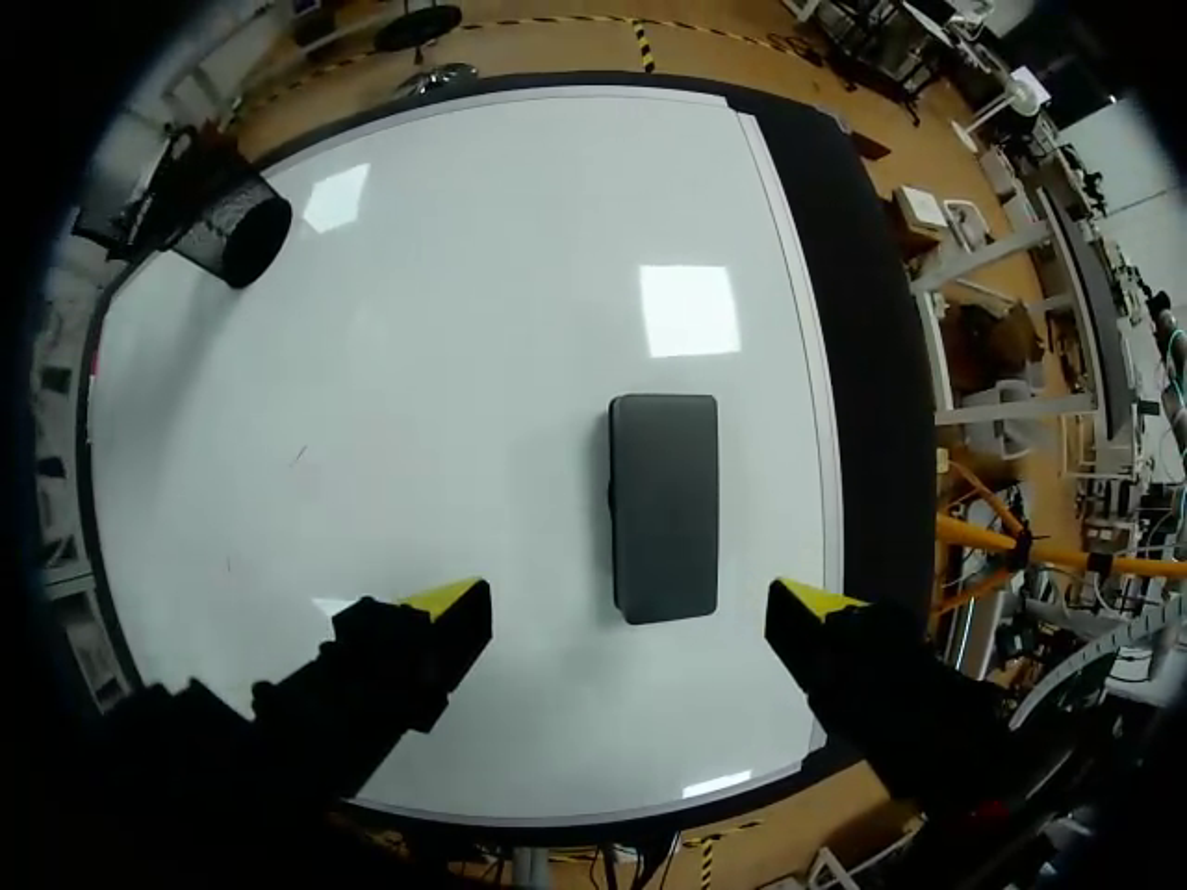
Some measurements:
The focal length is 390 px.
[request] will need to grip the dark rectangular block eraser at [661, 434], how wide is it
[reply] Best guess: 51 mm.
